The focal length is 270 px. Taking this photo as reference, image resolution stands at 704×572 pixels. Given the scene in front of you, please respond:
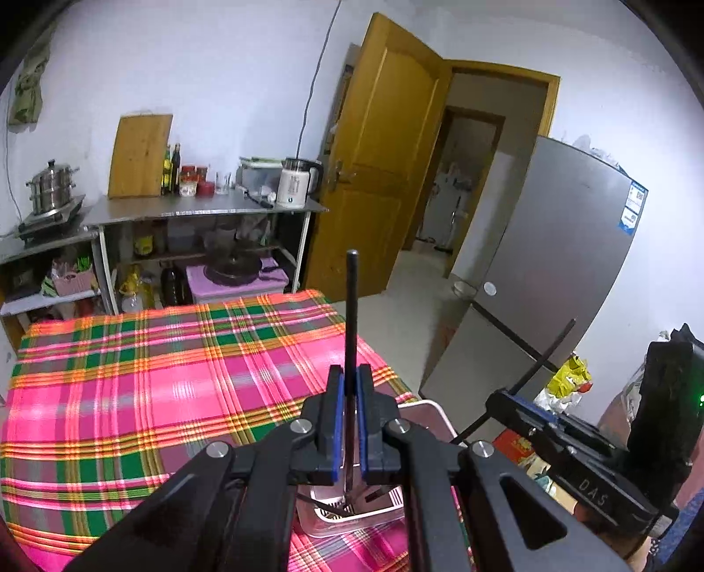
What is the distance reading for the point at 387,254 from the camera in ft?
6.69

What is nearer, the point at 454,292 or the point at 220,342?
the point at 220,342

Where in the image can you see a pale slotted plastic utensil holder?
(356, 511)

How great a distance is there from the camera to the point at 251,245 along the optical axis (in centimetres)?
149.1

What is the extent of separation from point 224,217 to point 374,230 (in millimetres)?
980

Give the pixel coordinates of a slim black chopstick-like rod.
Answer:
[352,317]

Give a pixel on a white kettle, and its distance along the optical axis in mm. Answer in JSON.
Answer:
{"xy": [297, 183], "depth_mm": 1159}

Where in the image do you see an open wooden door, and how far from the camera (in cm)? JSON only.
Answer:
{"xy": [387, 159], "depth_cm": 149.9}

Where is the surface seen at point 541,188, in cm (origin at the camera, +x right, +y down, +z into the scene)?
(70.9, -42.0, 74.0)

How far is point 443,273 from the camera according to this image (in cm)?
311.3

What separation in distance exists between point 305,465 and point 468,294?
287.6 cm

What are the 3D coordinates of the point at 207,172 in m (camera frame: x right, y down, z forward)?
(-0.772, -0.718, 1.228)

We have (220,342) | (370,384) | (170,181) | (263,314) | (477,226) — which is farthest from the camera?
(477,226)

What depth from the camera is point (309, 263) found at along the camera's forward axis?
5.258ft

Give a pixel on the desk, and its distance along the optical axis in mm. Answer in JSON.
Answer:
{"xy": [154, 379], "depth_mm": 329}

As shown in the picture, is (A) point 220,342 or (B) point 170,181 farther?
(B) point 170,181

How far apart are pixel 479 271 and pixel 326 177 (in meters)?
2.09

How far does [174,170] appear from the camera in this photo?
3.491ft

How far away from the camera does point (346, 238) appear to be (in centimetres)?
167.1

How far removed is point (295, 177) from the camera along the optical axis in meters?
1.14

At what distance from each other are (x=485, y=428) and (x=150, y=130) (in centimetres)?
219.9

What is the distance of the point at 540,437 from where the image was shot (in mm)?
110
